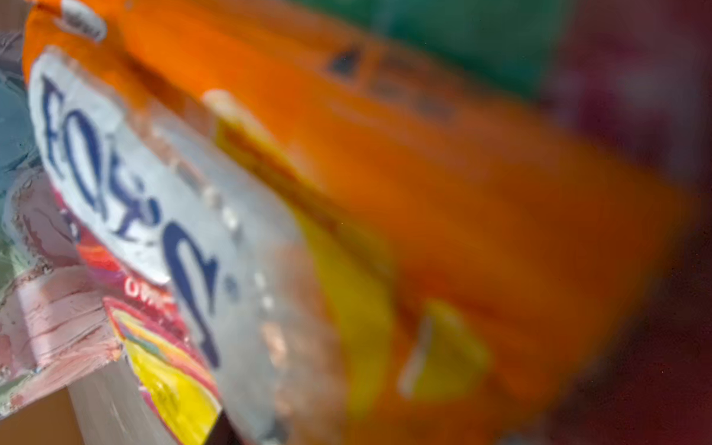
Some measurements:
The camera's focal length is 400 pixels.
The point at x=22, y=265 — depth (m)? About 0.178 meters from the camera.
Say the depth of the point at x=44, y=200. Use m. Estimated at 0.195 meters.
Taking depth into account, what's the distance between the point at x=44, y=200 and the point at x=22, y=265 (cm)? About 3.5 centimeters apart.
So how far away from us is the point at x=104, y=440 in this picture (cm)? The depth is 43.0 centimeters.
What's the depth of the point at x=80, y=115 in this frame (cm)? Depth: 6.5 centimeters.
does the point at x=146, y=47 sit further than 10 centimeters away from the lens No.
